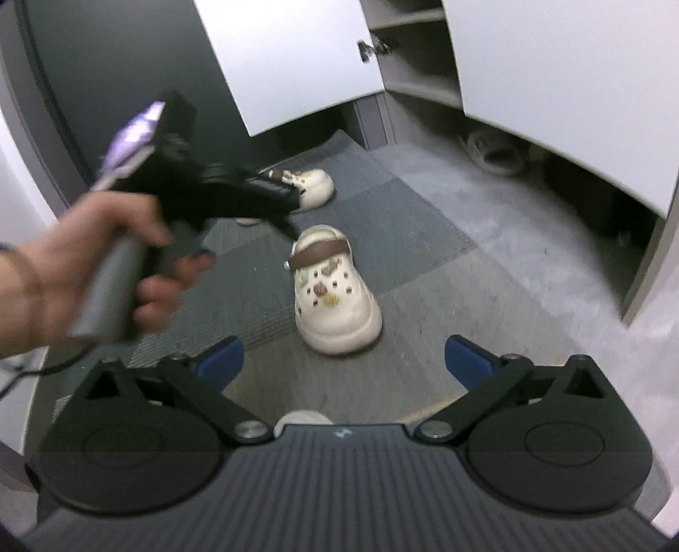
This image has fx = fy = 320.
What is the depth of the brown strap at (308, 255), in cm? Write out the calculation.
True size ≈ 9.8 cm
Endpoints: (287, 262), (348, 243)
Size in the image = √((348 - 287)² + (262 - 243)²) = 64 px
Distance from the camera = focal length × true size / size in the image = 320 × 9.8 / 64 = 49.0 cm
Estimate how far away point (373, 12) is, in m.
0.646
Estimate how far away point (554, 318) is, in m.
0.364
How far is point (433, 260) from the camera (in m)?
0.511
